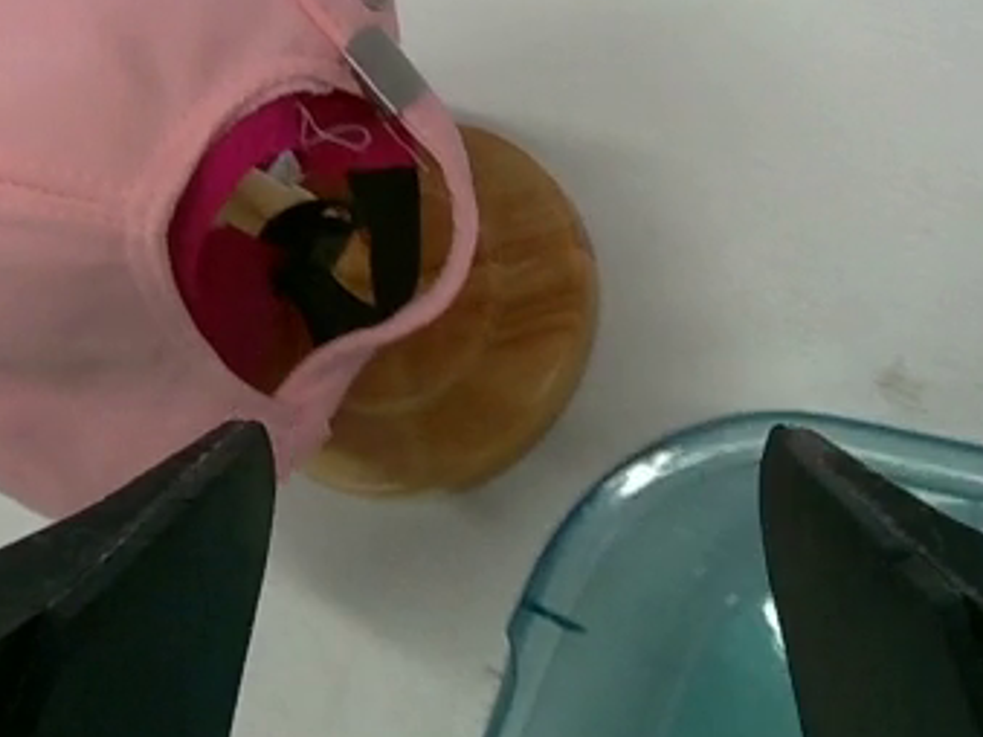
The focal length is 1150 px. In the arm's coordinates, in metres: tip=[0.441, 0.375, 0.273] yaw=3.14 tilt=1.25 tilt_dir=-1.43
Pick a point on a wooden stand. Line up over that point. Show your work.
Wooden stand: pixel (459, 398)
Where the gripper would land: (816, 599)
Error right in the picture ≈ -0.121 m
Error up in the picture ≈ 0.075 m
Picture right, in the arm's axes = (cos(yaw), sin(yaw)) = (cos(3.14), sin(3.14)) = (-1.000, 0.002)
Picture up, in the arm's axes = (-sin(yaw), cos(yaw)) = (-0.002, -1.000)
Move = error right · picture right + error up · picture up = -0.121 · (-1.000, 0.002) + 0.075 · (-0.002, -1.000) = (0.121, -0.075) m
Goal = tip + move = (0.441, 0.375) + (0.121, -0.075) = (0.562, 0.300) m
Length of the move = √(0.121² + (-0.075)²) = 0.142 m
Already lined up (within 0.02 m)? 0.142 ≥ 0.02, so no
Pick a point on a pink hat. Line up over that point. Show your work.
Pink hat: pixel (30, 132)
Where the gripper would land: (816, 599)
Error right in the picture ≈ -0.123 m
Error up in the picture ≈ 0.083 m
Picture right, in the arm's axes = (cos(yaw), sin(yaw)) = (cos(3.14), sin(3.14)) = (-1.000, 0.002)
Picture up, in the arm's axes = (-sin(yaw), cos(yaw)) = (-0.002, -1.000)
Move = error right · picture right + error up · picture up = -0.123 · (-1.000, 0.002) + 0.083 · (-0.002, -1.000) = (0.123, -0.083) m
Goal = tip + move = (0.441, 0.375) + (0.123, -0.083) = (0.564, 0.292) m
Length of the move = √(0.123² + (-0.083)²) = 0.148 m
Already lined up (within 0.02 m)? 0.148 ≥ 0.02, so no
